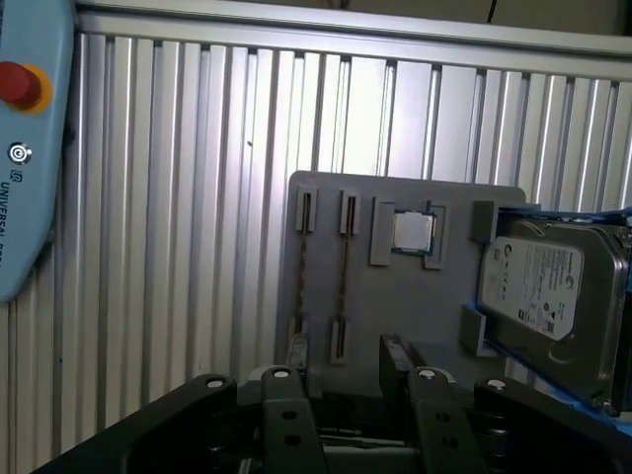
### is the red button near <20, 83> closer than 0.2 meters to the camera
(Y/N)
N

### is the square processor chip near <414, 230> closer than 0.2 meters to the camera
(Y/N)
N

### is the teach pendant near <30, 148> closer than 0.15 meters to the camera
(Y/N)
N

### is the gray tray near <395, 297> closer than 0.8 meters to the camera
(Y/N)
Y

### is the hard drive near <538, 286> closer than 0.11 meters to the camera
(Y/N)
N

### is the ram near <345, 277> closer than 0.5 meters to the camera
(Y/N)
Y

